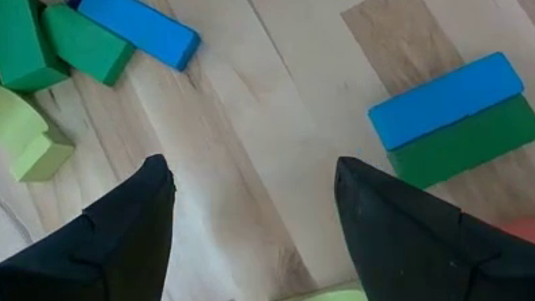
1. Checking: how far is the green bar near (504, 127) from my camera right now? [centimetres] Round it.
23 centimetres
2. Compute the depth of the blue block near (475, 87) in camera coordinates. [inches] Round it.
9 inches
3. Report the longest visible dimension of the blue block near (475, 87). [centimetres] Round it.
8 centimetres
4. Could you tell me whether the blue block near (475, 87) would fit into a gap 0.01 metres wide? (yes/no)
No
